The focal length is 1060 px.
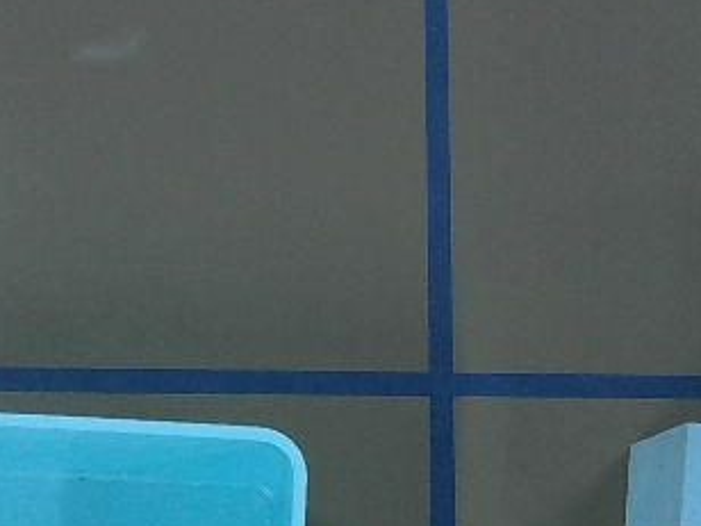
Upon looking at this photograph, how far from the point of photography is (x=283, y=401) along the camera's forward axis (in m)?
0.427

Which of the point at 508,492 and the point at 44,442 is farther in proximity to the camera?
the point at 508,492

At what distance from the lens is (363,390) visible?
1.412ft

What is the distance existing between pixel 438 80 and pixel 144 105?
12.6cm

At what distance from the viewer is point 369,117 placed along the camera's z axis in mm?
461

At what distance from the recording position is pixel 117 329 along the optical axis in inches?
16.98

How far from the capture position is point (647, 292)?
44.8 centimetres

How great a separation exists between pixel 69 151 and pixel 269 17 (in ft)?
0.341

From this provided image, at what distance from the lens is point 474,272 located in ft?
1.463

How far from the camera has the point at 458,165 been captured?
0.458 metres

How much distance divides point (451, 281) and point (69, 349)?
160 mm

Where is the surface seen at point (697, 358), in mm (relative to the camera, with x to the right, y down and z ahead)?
(145, 40, 441)

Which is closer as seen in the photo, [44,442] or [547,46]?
[44,442]

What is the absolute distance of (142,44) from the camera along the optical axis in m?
0.464

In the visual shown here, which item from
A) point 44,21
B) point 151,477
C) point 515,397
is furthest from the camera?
point 44,21

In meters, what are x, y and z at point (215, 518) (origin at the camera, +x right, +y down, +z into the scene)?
(-0.054, 0.101, 0.411)

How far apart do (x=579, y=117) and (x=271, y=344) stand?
166 millimetres

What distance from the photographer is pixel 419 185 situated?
45.5cm

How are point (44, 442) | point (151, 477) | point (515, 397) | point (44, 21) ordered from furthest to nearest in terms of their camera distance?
1. point (44, 21)
2. point (515, 397)
3. point (151, 477)
4. point (44, 442)

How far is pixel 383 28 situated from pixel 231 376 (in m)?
0.166

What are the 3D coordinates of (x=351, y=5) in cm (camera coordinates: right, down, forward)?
(0.0, -11.1, 47.4)

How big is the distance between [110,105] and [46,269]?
75 mm

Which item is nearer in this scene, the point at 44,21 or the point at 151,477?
the point at 151,477
